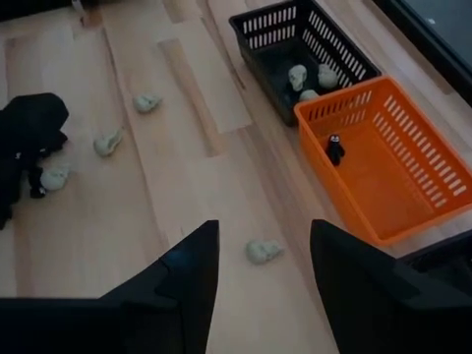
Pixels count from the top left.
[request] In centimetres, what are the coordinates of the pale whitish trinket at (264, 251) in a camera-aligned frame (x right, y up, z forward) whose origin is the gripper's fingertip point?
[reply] (1.9, -4.7, 18.3)
